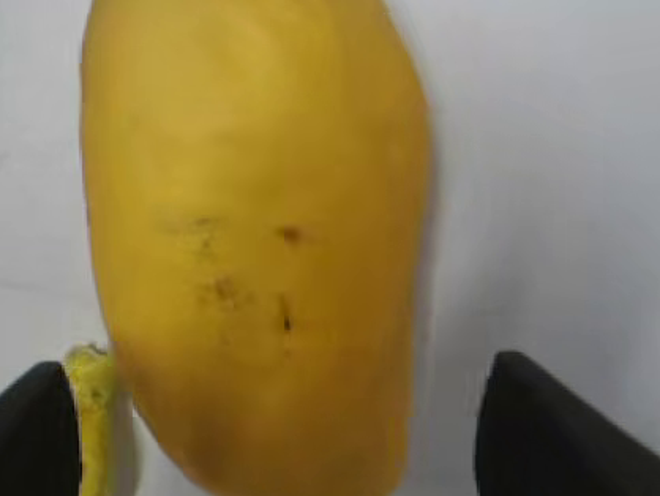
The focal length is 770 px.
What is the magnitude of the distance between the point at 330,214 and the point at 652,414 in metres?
0.094

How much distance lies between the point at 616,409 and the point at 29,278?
131 mm

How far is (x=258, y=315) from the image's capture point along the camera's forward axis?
0.407 ft

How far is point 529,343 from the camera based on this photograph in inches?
6.71

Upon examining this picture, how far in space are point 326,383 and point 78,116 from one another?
7.9cm

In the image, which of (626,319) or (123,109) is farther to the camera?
(626,319)

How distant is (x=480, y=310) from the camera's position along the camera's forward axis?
0.169m

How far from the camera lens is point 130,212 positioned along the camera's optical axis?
0.123m

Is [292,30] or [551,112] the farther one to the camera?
[551,112]

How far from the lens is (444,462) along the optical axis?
17.4 cm

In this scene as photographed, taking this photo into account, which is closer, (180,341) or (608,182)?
(180,341)

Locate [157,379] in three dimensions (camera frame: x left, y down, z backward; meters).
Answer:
(0.029, 0.022, -0.129)

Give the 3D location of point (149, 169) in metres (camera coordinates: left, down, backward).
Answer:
(0.028, -0.012, -0.120)

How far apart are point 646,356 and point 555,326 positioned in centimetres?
2.1

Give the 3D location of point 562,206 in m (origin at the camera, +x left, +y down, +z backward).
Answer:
(-0.049, -0.009, -0.166)

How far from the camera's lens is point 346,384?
0.135 metres

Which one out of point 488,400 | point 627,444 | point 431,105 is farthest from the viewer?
point 431,105

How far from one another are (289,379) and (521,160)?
2.82 inches

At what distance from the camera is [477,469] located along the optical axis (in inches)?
4.88

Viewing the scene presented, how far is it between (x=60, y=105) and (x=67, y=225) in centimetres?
2.5

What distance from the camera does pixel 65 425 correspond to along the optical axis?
110mm

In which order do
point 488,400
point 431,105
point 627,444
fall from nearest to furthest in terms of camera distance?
point 627,444 → point 488,400 → point 431,105

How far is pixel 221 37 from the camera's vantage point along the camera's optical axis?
0.393ft
